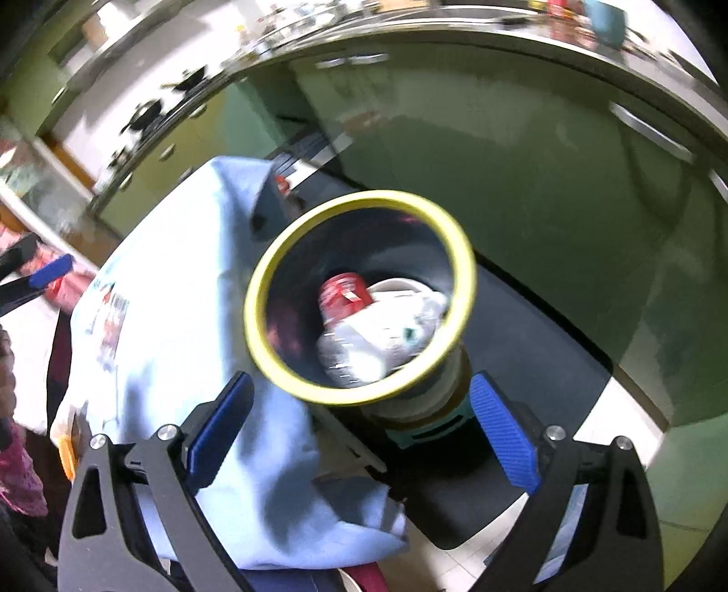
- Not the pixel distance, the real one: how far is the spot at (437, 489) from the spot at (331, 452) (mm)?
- Approximately 348 mm.
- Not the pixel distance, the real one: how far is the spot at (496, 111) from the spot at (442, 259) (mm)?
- Approximately 364 mm.
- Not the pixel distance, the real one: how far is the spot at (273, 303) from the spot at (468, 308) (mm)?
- Approximately 218 mm.
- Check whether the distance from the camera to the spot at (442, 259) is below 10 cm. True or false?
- False
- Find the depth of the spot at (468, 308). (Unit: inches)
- Around 8 in.
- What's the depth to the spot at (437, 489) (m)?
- It's about 0.66 m away.
